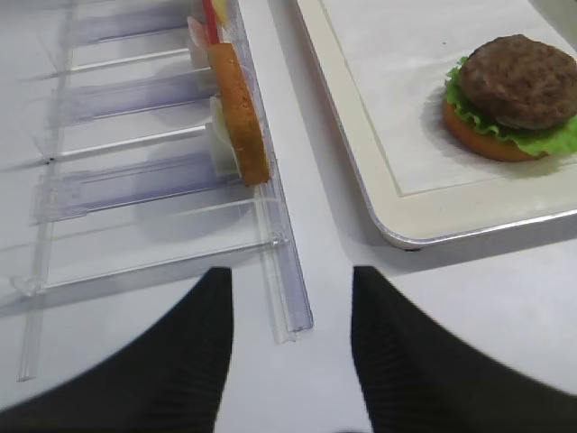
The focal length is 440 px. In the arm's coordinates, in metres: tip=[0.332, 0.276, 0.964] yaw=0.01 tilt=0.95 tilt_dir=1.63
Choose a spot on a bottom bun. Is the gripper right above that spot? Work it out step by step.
Bottom bun: at (485, 146)
Where the gripper would land: (308, 396)
Gap right in the picture ~ 0.139 m
Gap up in the picture ~ 0.169 m
Picture right, in the arm's axes = (cos(yaw), sin(yaw)) = (cos(0.01), sin(0.01)) = (1.000, 0.010)
Picture up, in the arm's axes = (-sin(yaw), cos(yaw)) = (-0.010, 1.000)
Move = gap right * picture right + gap up * picture up = 0.139 * (1.000, 0.010) + 0.169 * (-0.010, 1.000) = (0.137, 0.170) m
Target = tip + move = (0.332, 0.276) + (0.137, 0.170) = (0.469, 0.446) m
Distance to move = sqrt(0.137**2 + 0.170**2) = 0.218 m
Lined up (within 0.02 m)? 0.218 >= 0.02, so no
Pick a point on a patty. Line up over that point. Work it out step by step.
Patty: at (516, 77)
Where the gripper would land: (308, 396)
Gap right in the picture ~ 0.162 m
Gap up in the picture ~ 0.209 m
Picture right, in the arm's axes = (cos(yaw), sin(yaw)) = (cos(0.01), sin(0.01)) = (1.000, 0.010)
Picture up, in the arm's axes = (-sin(yaw), cos(yaw)) = (-0.010, 1.000)
Move = gap right * picture right + gap up * picture up = 0.162 * (1.000, 0.010) + 0.209 * (-0.010, 1.000) = (0.160, 0.211) m
Target = tip + move = (0.332, 0.276) + (0.160, 0.211) = (0.492, 0.487) m
Distance to move = sqrt(0.160**2 + 0.211**2) = 0.265 m
Lined up already (within 0.02 m)? 0.265 >= 0.02, so no
